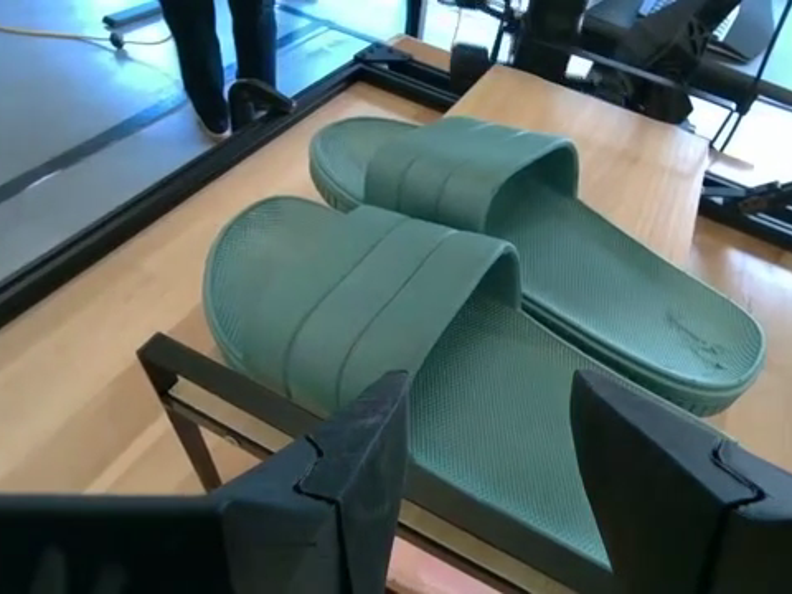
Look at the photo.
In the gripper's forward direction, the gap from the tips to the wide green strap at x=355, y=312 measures 4in.
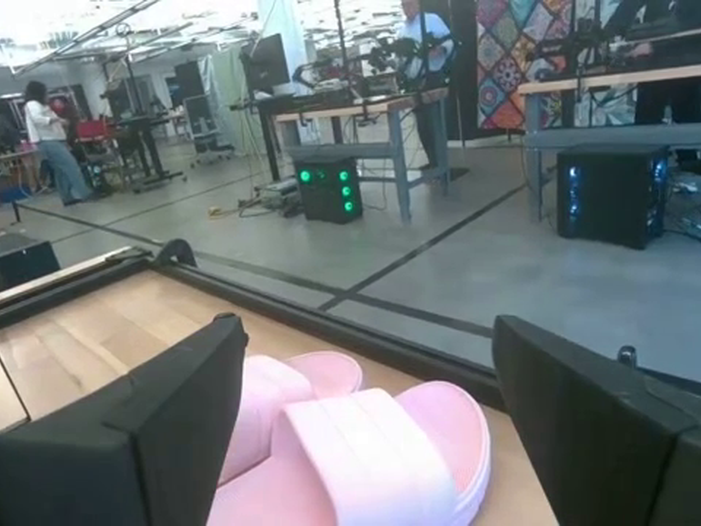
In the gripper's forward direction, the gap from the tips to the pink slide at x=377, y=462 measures 4in.
